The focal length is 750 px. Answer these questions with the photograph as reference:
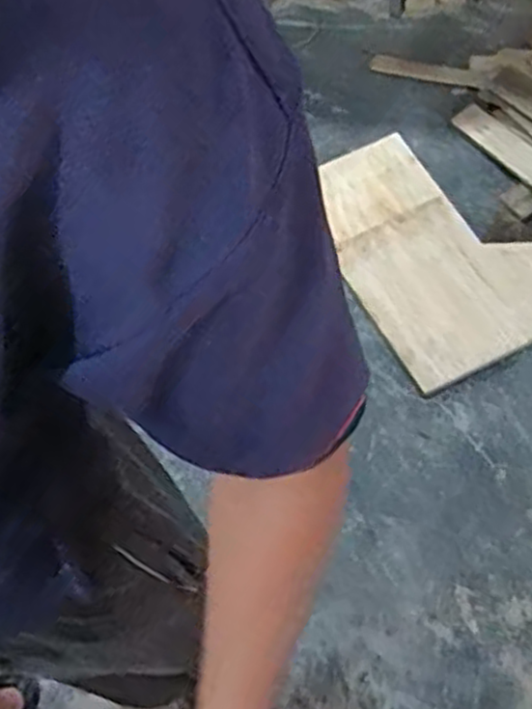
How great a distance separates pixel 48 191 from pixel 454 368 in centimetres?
128.1

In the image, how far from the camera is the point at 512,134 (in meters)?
1.564

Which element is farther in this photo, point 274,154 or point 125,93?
point 274,154

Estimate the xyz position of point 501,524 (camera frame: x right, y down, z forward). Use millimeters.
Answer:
(395, 284, 1232)

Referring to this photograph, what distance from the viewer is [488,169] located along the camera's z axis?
5.129ft

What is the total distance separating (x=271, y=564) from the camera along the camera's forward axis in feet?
1.640

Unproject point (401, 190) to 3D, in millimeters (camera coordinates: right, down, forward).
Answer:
(285, -344, 1571)

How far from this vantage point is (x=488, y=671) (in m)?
1.129

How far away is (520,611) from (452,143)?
3.211 ft

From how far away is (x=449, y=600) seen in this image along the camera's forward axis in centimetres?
119.0

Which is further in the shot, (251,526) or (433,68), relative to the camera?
(433,68)

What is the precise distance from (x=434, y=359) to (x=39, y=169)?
1287 mm

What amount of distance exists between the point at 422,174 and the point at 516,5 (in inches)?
21.89

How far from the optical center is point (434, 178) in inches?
63.14

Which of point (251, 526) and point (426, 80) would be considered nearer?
point (251, 526)

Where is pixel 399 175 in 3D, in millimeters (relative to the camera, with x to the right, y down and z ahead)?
(285, -382, 1597)

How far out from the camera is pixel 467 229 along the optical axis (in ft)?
4.958

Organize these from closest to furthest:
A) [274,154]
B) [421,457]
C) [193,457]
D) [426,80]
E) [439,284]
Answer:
1. [274,154]
2. [193,457]
3. [421,457]
4. [439,284]
5. [426,80]

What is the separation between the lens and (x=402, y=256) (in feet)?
4.936

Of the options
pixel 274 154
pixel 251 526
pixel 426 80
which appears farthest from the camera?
pixel 426 80

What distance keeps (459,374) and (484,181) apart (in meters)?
0.452

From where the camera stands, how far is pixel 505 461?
128.6 cm

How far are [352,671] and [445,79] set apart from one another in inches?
50.69
